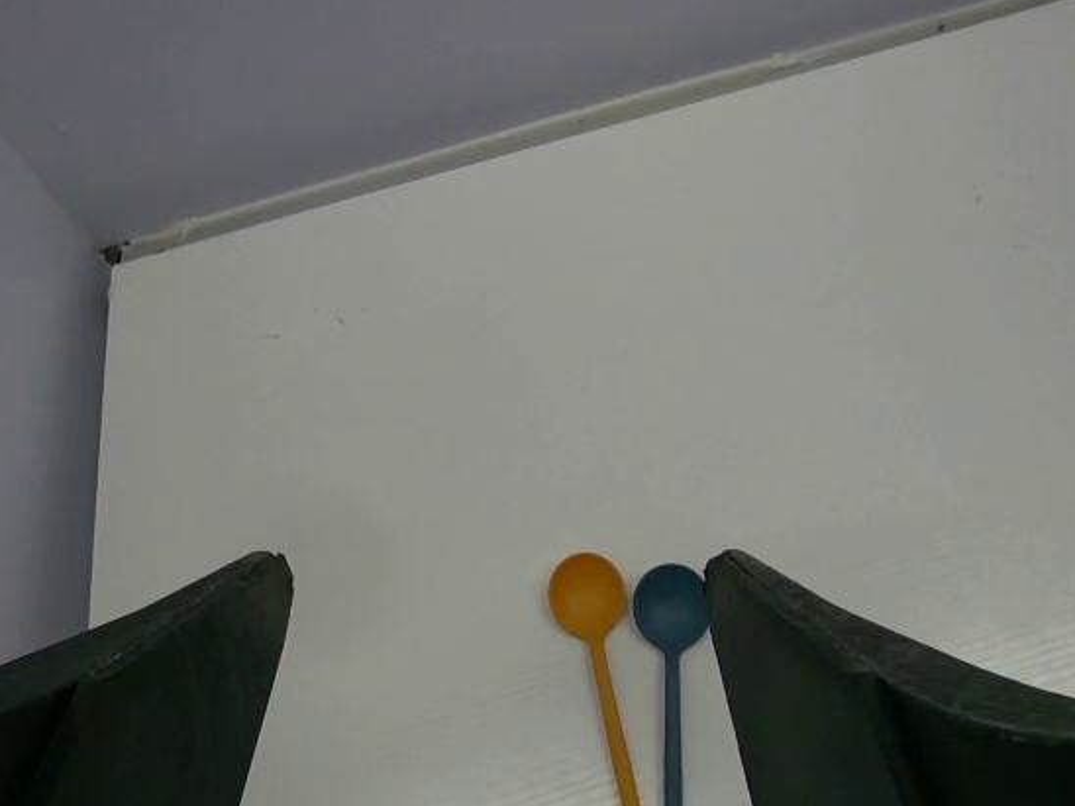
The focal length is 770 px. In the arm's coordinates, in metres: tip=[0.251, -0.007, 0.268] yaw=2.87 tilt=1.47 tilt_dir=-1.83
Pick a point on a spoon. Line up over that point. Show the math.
Spoon: pixel (585, 587)
Where the gripper would land: (589, 804)
Error right in the picture: about 0.004 m
Error up in the picture: about 0.110 m
Picture right, in the arm's axes = (cos(yaw), sin(yaw)) = (cos(2.87), sin(2.87)) = (-0.963, 0.268)
Picture up, in the arm's axes = (-sin(yaw), cos(yaw)) = (-0.268, -0.963)
Move = error right * picture right + error up * picture up = 0.004 * (-0.963, 0.268) + 0.110 * (-0.268, -0.963) = (-0.033, -0.105) m
Target = tip + move = (0.251, -0.007) + (-0.033, -0.105) = (0.218, -0.112) m
Length of the move = sqrt((-0.033)^2 + (-0.105)^2) = 0.110 m
Lined up before moving (within 0.02 m)? 0.110 >= 0.02, so no
